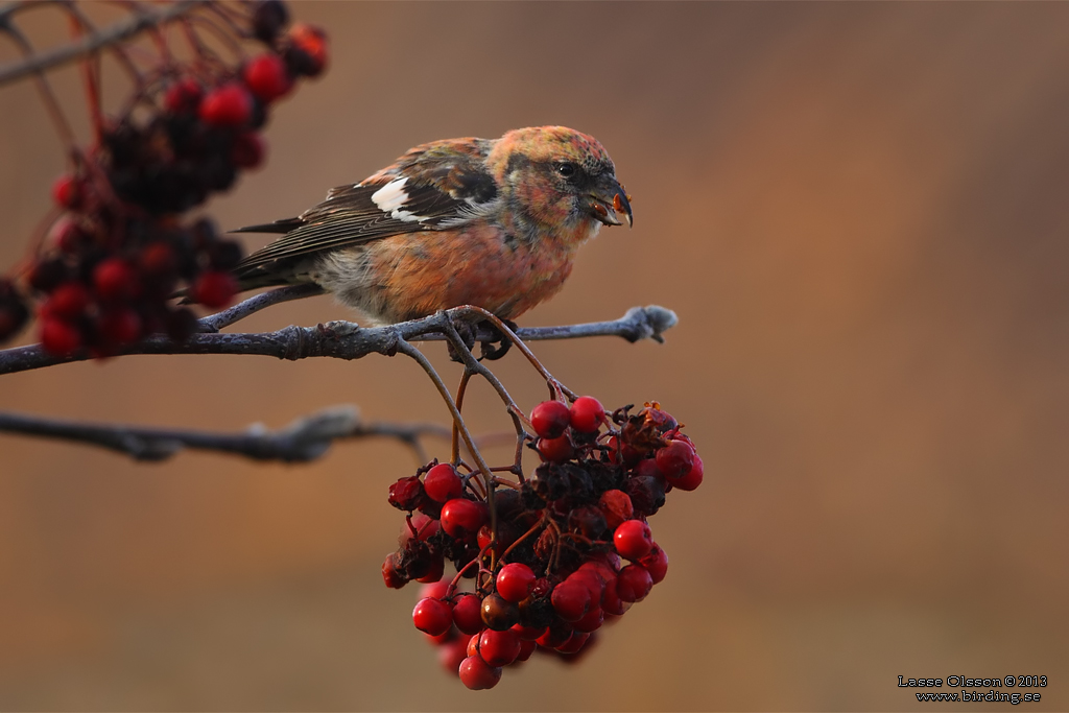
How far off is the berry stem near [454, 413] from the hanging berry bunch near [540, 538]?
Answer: Roughly 1.8 inches.
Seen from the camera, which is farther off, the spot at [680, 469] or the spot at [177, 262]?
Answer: The spot at [680, 469].
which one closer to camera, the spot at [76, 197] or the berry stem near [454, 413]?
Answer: The spot at [76, 197].
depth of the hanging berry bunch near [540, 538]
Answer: Roughly 13.3 inches.
